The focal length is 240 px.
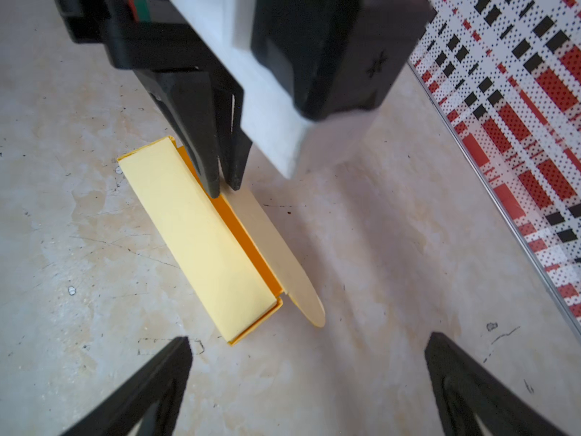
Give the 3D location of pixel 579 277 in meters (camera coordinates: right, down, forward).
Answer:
(0.488, 0.094, 0.382)

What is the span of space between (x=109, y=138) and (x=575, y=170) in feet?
2.183

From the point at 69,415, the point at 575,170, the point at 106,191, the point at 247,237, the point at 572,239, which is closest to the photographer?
the point at 247,237

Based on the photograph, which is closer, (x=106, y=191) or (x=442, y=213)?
(x=106, y=191)

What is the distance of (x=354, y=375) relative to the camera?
261mm

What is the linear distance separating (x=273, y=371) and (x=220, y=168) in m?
0.190

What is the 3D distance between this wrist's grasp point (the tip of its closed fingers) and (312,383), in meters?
0.189

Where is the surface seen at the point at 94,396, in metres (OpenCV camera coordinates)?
(-0.159, 0.136, 0.213)

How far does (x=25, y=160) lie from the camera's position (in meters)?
0.268

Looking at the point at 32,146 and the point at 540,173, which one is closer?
the point at 32,146

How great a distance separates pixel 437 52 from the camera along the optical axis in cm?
50.5

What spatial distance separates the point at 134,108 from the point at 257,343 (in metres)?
0.306

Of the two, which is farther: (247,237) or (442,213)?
(442,213)

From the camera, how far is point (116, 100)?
31.8 centimetres

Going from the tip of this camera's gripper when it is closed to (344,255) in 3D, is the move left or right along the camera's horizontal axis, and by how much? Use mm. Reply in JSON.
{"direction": "right", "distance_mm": 65}

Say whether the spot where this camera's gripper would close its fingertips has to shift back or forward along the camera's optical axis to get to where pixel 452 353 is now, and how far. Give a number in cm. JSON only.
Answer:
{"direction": "back", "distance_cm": 1.7}

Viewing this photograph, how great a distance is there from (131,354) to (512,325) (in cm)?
46.7

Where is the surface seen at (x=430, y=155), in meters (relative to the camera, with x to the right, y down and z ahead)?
(0.254, -0.106, 0.423)

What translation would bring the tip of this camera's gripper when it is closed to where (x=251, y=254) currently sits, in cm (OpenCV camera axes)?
(-3.2, -2.4, 8.1)

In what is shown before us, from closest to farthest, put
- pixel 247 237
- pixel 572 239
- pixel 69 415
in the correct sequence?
1. pixel 247 237
2. pixel 69 415
3. pixel 572 239

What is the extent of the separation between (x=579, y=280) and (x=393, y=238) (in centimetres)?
35.2

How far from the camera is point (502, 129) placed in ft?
1.423

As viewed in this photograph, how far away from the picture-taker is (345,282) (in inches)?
11.70

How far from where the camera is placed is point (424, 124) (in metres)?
0.451

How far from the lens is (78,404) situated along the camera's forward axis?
0.688 feet

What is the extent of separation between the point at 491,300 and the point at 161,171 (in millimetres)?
438

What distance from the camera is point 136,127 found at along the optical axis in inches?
12.24
